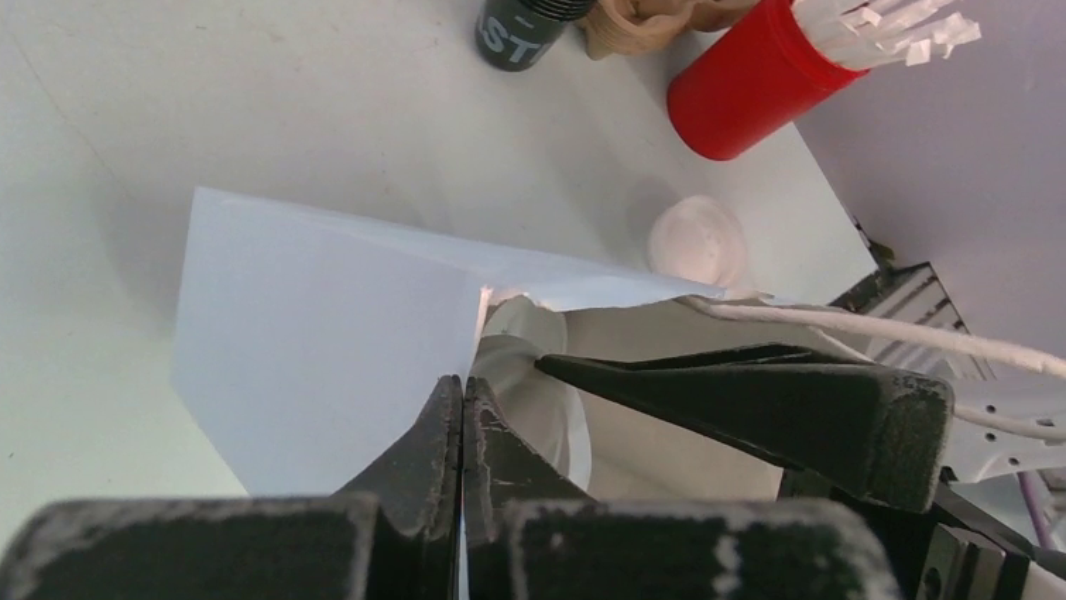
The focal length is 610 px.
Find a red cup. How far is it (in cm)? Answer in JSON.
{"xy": [760, 76], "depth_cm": 52.3}
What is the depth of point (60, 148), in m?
0.413
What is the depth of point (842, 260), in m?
0.658
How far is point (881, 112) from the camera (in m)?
0.670
